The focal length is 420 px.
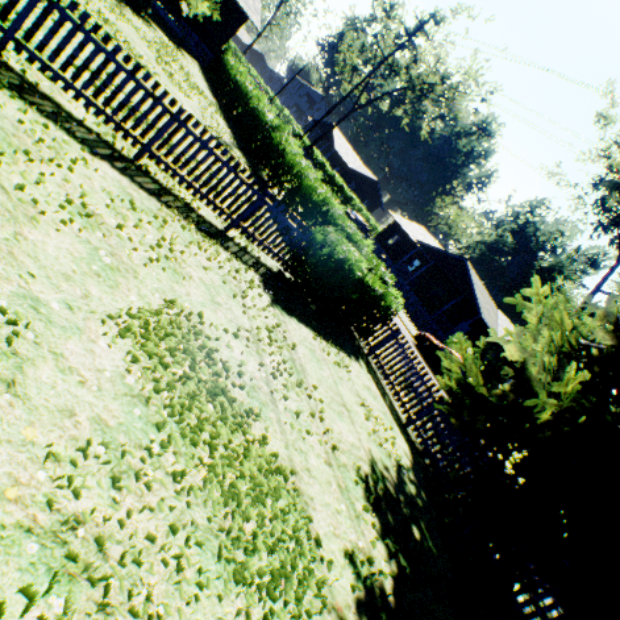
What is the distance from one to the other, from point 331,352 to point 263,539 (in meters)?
6.09

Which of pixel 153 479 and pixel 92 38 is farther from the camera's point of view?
pixel 92 38

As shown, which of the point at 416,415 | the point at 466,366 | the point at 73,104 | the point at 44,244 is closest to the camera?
the point at 44,244

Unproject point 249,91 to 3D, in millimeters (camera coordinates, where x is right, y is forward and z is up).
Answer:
(-3420, 23036, 12317)

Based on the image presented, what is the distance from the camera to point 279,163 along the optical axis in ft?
59.6

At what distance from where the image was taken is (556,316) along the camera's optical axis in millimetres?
9381

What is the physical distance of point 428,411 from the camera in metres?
11.5

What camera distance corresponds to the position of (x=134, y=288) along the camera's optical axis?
5.15m

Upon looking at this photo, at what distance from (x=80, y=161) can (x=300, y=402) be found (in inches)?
201

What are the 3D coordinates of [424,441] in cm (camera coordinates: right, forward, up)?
(295, 1130, -339)

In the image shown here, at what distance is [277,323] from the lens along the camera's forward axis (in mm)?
8406

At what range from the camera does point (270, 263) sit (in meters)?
11.0

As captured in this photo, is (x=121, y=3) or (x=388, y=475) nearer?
(x=388, y=475)

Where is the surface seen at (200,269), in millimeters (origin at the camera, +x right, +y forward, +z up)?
(-1893, 7146, 715)

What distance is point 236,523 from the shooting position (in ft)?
13.6

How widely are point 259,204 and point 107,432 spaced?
6.78 metres

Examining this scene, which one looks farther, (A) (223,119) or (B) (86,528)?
(A) (223,119)

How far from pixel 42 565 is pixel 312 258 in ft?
28.3

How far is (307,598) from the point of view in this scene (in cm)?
434

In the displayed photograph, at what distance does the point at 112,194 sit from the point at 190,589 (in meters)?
5.19

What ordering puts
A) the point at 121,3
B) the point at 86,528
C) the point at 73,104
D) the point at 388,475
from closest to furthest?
the point at 86,528 < the point at 73,104 < the point at 388,475 < the point at 121,3

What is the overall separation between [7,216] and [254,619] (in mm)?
4427

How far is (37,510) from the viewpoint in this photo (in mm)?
2698
